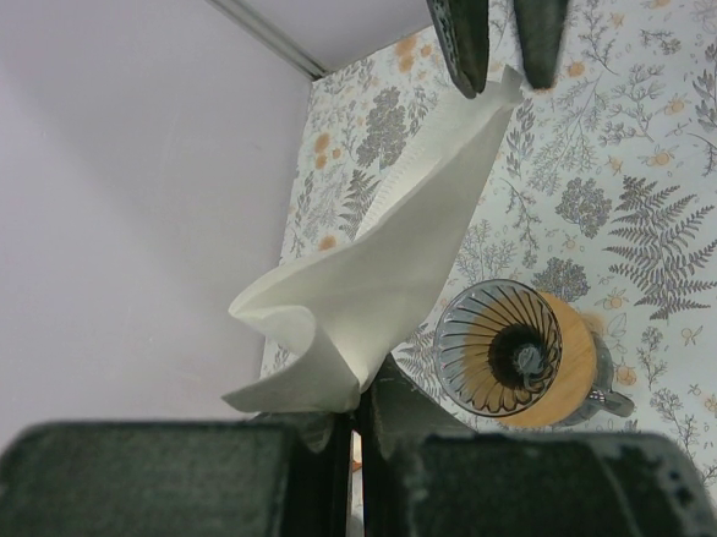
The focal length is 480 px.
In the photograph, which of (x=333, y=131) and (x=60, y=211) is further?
(x=333, y=131)

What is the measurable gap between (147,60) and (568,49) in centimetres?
60.2

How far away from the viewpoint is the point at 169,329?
2.355ft

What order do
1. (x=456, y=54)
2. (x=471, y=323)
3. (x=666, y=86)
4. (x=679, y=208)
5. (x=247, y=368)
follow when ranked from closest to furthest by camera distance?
(x=456, y=54) → (x=471, y=323) → (x=679, y=208) → (x=666, y=86) → (x=247, y=368)

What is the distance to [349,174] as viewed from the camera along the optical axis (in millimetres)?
807

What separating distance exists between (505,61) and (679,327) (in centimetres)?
41.3

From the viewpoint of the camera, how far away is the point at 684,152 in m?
0.472

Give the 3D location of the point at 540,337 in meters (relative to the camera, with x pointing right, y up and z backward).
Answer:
(0.152, -0.057, -0.398)

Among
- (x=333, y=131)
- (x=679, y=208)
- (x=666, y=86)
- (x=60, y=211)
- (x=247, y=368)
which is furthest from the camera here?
(x=333, y=131)

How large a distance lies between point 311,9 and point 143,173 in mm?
415

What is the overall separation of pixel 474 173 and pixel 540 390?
270mm

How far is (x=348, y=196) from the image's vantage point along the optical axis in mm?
793

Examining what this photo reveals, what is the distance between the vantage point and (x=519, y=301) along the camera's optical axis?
395 millimetres

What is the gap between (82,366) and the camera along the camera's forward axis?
627 mm

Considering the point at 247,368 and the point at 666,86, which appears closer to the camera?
the point at 666,86

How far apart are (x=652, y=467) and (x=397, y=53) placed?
87.0 centimetres

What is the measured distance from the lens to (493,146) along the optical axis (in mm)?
125

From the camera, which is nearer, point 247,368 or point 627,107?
point 627,107

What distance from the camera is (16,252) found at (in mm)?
587

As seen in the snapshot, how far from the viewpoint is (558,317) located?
38.9 centimetres

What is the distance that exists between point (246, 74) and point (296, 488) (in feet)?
3.053

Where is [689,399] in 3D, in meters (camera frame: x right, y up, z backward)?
(0.292, -0.115, -0.413)

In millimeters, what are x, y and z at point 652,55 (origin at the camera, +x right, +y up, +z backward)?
(323, 234, -520)
